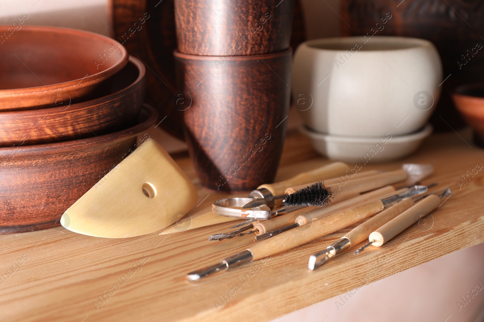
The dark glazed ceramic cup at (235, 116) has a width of 8.0 cm.
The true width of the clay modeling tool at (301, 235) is 1.0 cm.
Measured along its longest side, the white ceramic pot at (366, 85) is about 12.9 cm.
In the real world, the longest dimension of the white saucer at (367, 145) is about 10.7 cm.
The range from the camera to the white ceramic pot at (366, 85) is 52.0 cm.
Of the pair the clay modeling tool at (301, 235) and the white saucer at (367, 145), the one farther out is the white saucer.
